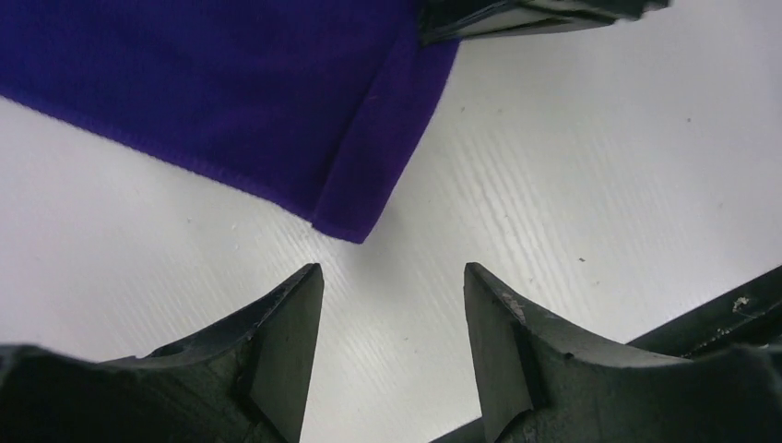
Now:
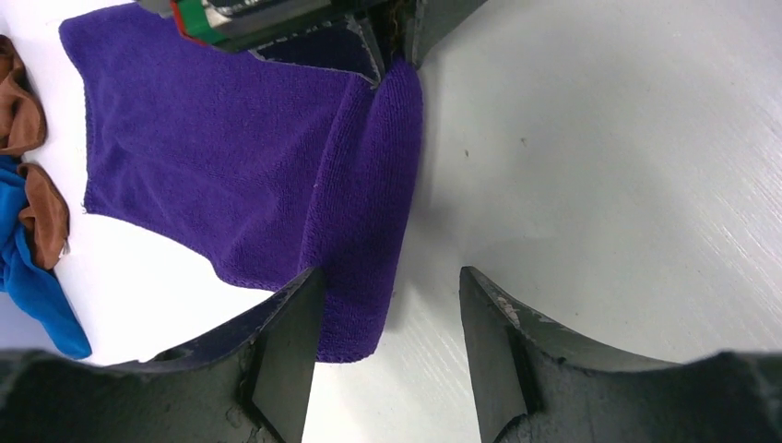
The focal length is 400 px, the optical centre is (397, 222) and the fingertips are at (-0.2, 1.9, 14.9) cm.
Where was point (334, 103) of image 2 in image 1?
[377, 41]
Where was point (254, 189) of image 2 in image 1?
[238, 87]
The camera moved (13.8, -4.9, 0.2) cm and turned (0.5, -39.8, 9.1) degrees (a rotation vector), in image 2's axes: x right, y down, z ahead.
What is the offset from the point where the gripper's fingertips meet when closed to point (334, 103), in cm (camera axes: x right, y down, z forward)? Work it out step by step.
Match in image 1: (377, 41)
Lens distortion: small
Corrected for the turn = (377, 41) rotated by (-0.5, 39.8, -9.1) degrees = (656, -12)
Parallax in x = 656 − 334 = 322 px
Pixels from centre = 656 − 397 = 259 px
Depth = (focal length × move right − pixels from centre × move ahead) / parallax = (400 × 13.8 − 259 × 0.2) / 322 = (5520 − 51.8) / 322 = 5468.2 / 322 = 17.0 cm
Right of the camera = (x − centre x) × depth / focal length = (334 − 397) × 17.0 / 400 = -2.7 cm
Down from the camera = (y − centre y) × depth / focal length = (103 − 222) × 17.0 / 400 = -5.1 cm
From the fingertips = (right, down, depth) − fingertips = (-2.7, -5.1, 17.0) − (-0.2, 1.9, 14.9) = (-2.5, -7.0, 2.1) cm
Between the fingers? no
